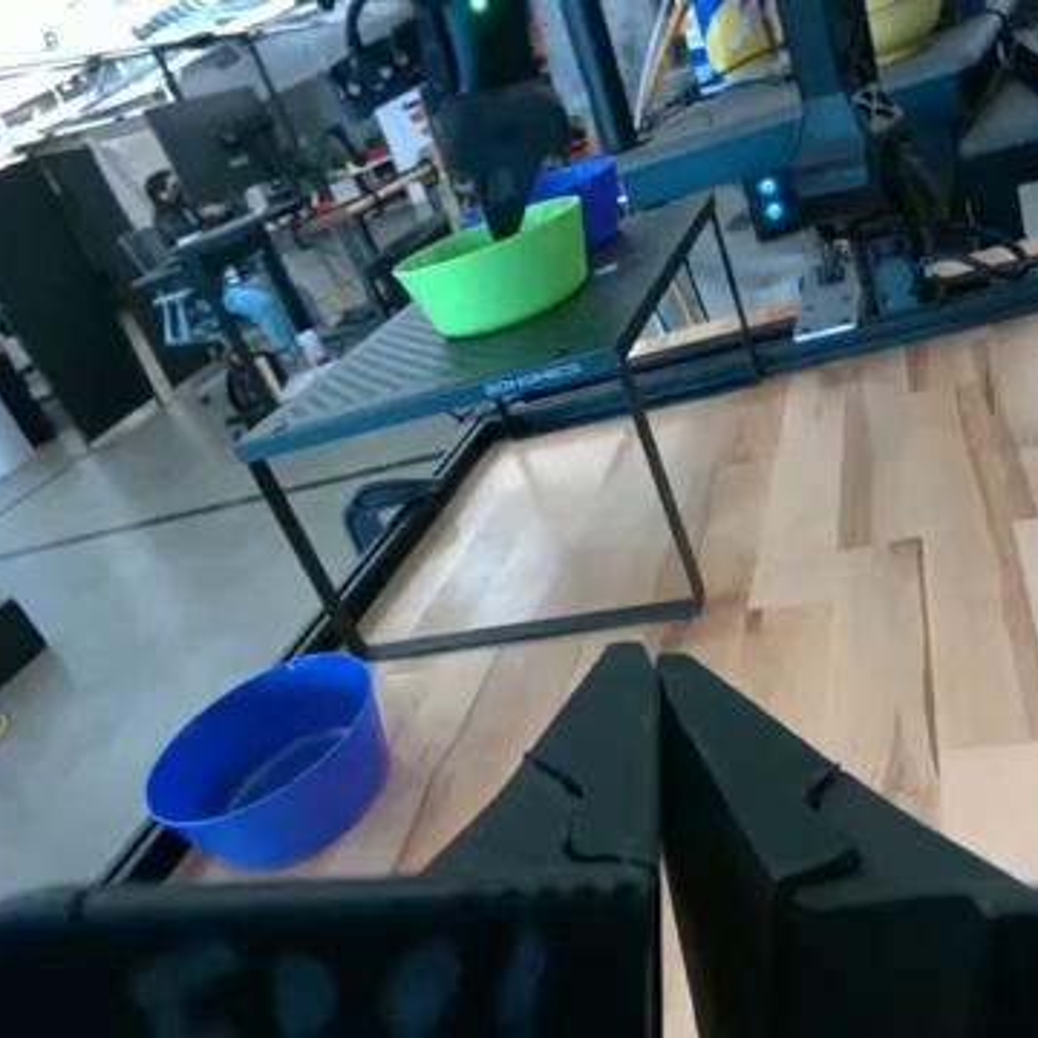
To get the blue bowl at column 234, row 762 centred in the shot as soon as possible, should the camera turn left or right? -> left
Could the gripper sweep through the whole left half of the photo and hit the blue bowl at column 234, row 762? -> yes
